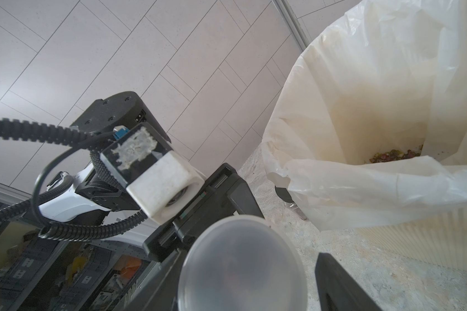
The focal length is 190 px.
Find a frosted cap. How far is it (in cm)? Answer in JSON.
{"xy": [228, 279], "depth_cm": 8.1}
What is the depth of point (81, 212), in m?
0.25
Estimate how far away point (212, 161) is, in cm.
81.3
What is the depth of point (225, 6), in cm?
63.9
